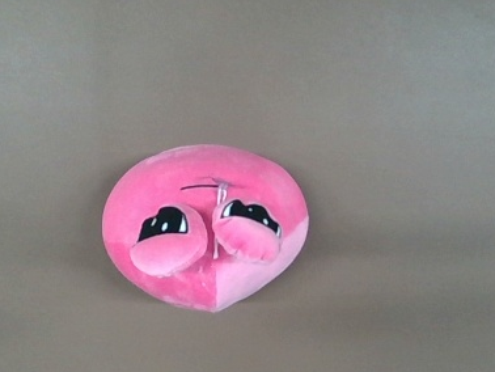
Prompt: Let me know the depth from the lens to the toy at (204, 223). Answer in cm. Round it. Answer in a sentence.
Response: The distance between the lens and the toy at (204, 223) is 41cm.

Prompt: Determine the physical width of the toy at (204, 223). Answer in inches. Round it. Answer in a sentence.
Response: The toy at (204, 223) measures 7in across.

